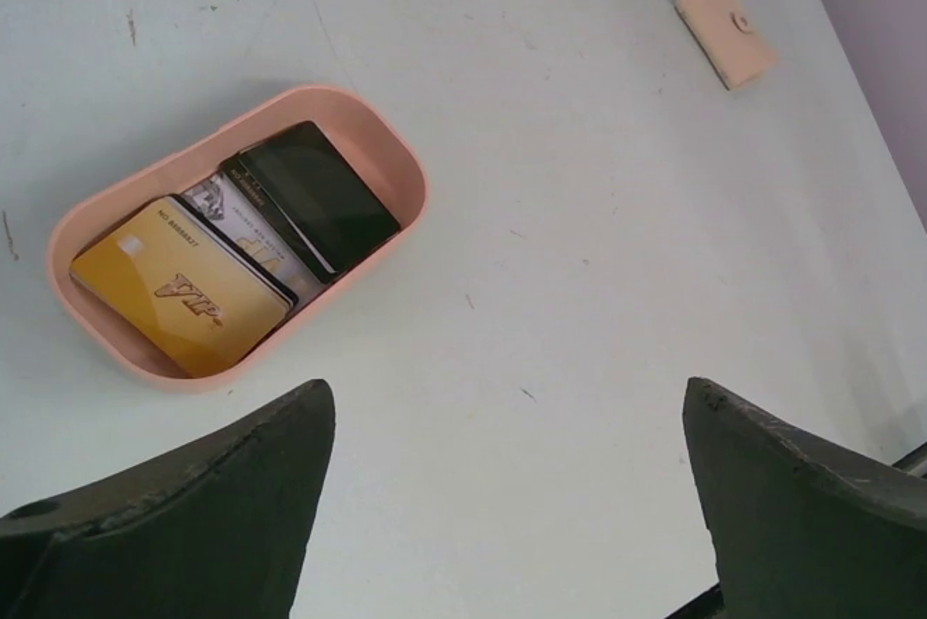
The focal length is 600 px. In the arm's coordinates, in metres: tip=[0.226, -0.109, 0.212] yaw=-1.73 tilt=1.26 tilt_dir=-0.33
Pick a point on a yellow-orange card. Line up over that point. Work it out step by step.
Yellow-orange card: at (180, 287)
Going straight down, the gripper lands at: (332, 463)
Offset right in the image ≈ -0.086 m
Offset up in the image ≈ 0.080 m
Image right, in the arm's axes = (cos(yaw), sin(yaw)) = (cos(-1.73), sin(-1.73)) = (-0.159, -0.987)
Image up, in the arm's axes = (-sin(yaw), cos(yaw)) = (0.987, -0.159)
Move = offset right · image right + offset up · image up = -0.086 · (-0.159, -0.987) + 0.080 · (0.987, -0.159) = (0.093, 0.072) m
Goal = tip + move = (0.226, -0.109) + (0.093, 0.072) = (0.319, -0.037) m
Length of the move = √(0.093² + 0.072²) = 0.118 m
Already lined up (within 0.02 m)? 0.118 ≥ 0.02, so no
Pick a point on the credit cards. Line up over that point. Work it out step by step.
Credit cards: at (246, 237)
Going straight down, the gripper lands at: (332, 463)
Offset right in the image ≈ -0.059 m
Offset up in the image ≈ 0.119 m
Image right, in the arm's axes = (cos(yaw), sin(yaw)) = (cos(-1.73), sin(-1.73)) = (-0.159, -0.987)
Image up, in the arm's axes = (-sin(yaw), cos(yaw)) = (0.987, -0.159)
Move = offset right · image right + offset up · image up = -0.059 · (-0.159, -0.987) + 0.119 · (0.987, -0.159) = (0.127, 0.039) m
Goal = tip + move = (0.226, -0.109) + (0.127, 0.039) = (0.353, -0.070) m
Length of the move = √(0.127² + 0.039²) = 0.133 m
Already lined up (within 0.02 m)? 0.133 ≥ 0.02, so no
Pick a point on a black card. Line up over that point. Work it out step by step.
Black card: at (314, 197)
Going straight down, the gripper lands at: (332, 463)
Offset right in the image ≈ -0.026 m
Offset up in the image ≈ 0.149 m
Image right, in the arm's axes = (cos(yaw), sin(yaw)) = (cos(-1.73), sin(-1.73)) = (-0.159, -0.987)
Image up, in the arm's axes = (-sin(yaw), cos(yaw)) = (0.987, -0.159)
Move = offset right · image right + offset up · image up = -0.026 · (-0.159, -0.987) + 0.149 · (0.987, -0.159) = (0.151, 0.002) m
Goal = tip + move = (0.226, -0.109) + (0.151, 0.002) = (0.377, -0.107) m
Length of the move = √(0.151² + 0.002²) = 0.151 m
Already lined up (within 0.02 m)? 0.151 ≥ 0.02, so no
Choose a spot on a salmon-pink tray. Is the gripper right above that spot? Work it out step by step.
Salmon-pink tray: at (415, 190)
Going straight down, the gripper lands at: (332, 463)
Offset right in the image ≈ 0.029 m
Offset up in the image ≈ 0.159 m
Image right, in the arm's axes = (cos(yaw), sin(yaw)) = (cos(-1.73), sin(-1.73)) = (-0.159, -0.987)
Image up, in the arm's axes = (-sin(yaw), cos(yaw)) = (0.987, -0.159)
Move = offset right · image right + offset up · image up = 0.029 · (-0.159, -0.987) + 0.159 · (0.987, -0.159) = (0.152, -0.054) m
Goal = tip + move = (0.226, -0.109) + (0.152, -0.054) = (0.378, -0.163) m
Length of the move = √(0.152² + (-0.054)²) = 0.161 m
Lined up (within 0.02 m)? 0.161 ≥ 0.02, so no
